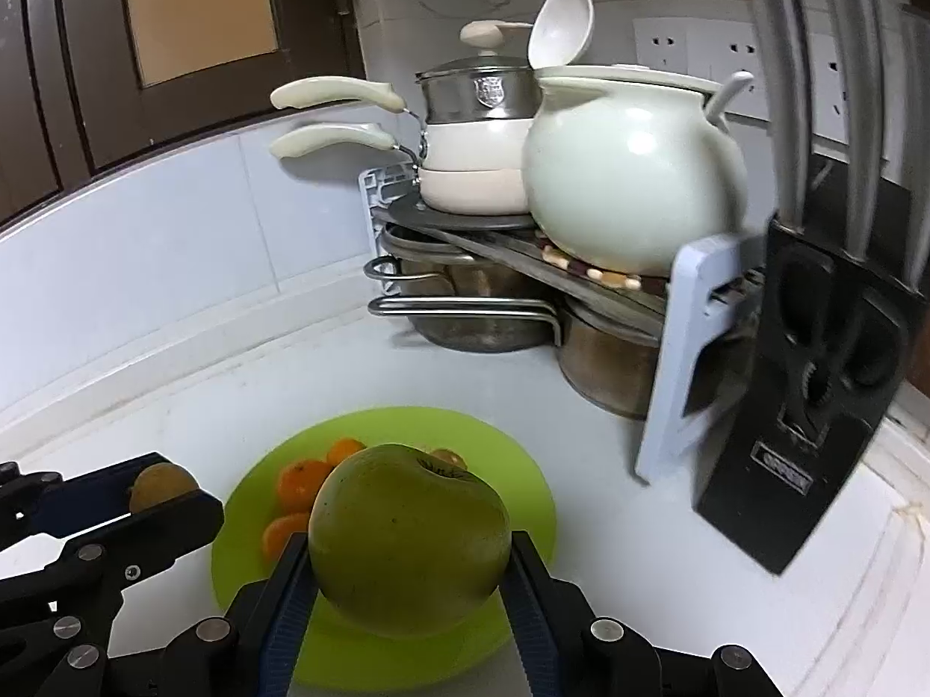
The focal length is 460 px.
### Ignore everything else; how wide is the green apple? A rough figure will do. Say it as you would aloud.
Five centimetres.

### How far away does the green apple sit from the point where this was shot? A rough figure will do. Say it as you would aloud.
Ten centimetres.

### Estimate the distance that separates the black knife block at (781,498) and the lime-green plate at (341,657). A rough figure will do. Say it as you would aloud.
Twenty-six centimetres.

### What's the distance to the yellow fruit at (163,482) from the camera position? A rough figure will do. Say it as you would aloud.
Thirteen centimetres.

